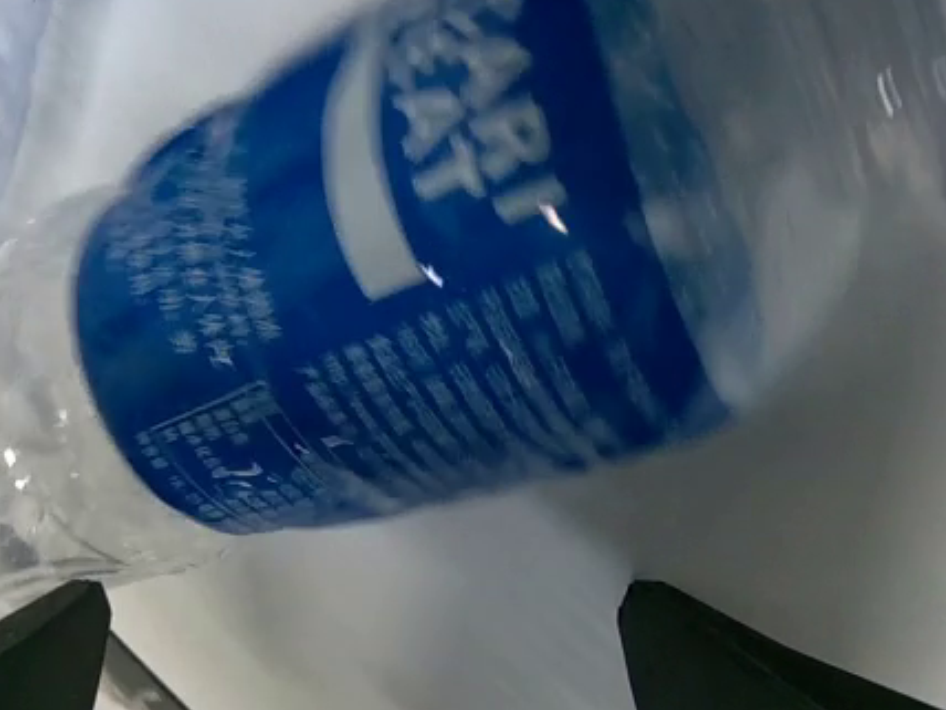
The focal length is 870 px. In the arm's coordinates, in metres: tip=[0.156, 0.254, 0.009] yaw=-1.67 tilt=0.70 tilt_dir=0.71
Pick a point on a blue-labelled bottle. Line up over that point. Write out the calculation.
Blue-labelled bottle: pixel (527, 228)
Going straight down, the gripper lands at: (428, 543)
Error right in the picture: about 0.039 m
Error up in the picture: about 0.067 m
Picture right, in the arm's axes = (cos(yaw), sin(yaw)) = (cos(-1.67), sin(-1.67)) = (-0.099, -0.995)
Picture up, in the arm's axes = (-sin(yaw), cos(yaw)) = (0.995, -0.099)
Move = error right * picture right + error up * picture up = 0.039 * (-0.099, -0.995) + 0.067 * (0.995, -0.099) = (0.063, -0.045) m
Target = tip + move = (0.156, 0.254) + (0.063, -0.045) = (0.219, 0.209) m
Distance to move = sqrt(0.063^2 + (-0.045)^2) = 0.077 m
Lined up before moving (within 0.02 m)? 0.077 >= 0.02, so no
